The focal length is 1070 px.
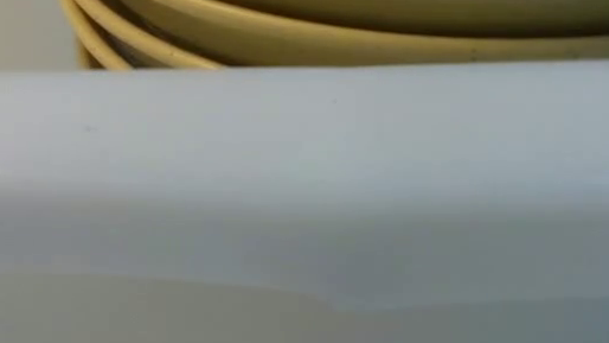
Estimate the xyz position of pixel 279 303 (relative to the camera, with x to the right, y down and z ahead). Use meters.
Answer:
(-0.004, 0.021, 0.173)

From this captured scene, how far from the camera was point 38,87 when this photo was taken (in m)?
0.142

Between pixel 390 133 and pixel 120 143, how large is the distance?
0.033 metres

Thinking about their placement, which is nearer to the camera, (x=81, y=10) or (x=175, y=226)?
(x=175, y=226)

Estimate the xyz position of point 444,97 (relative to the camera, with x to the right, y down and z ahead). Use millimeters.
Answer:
(18, -9, 134)

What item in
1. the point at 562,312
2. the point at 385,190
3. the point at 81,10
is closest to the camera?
the point at 385,190

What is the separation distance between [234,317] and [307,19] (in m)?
0.057

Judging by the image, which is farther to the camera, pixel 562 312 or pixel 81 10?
pixel 81 10

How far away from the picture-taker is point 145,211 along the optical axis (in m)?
0.126

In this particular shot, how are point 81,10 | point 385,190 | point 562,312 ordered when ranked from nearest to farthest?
point 385,190 → point 562,312 → point 81,10

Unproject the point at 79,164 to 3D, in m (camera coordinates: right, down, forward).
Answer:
(-0.027, -0.001, 0.129)

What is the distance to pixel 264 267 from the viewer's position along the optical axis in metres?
0.125

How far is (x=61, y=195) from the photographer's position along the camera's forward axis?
0.128 metres

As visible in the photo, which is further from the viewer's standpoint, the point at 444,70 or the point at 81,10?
the point at 81,10

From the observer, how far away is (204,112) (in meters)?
0.135

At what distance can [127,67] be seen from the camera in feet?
0.757

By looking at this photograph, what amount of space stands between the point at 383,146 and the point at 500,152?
0.045 feet

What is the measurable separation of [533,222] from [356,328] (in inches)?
2.42

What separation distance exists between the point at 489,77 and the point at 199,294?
0.064 meters

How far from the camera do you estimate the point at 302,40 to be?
0.196 m

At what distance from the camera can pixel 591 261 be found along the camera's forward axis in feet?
0.399

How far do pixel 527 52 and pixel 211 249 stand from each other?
85 millimetres

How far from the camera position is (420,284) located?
0.124m
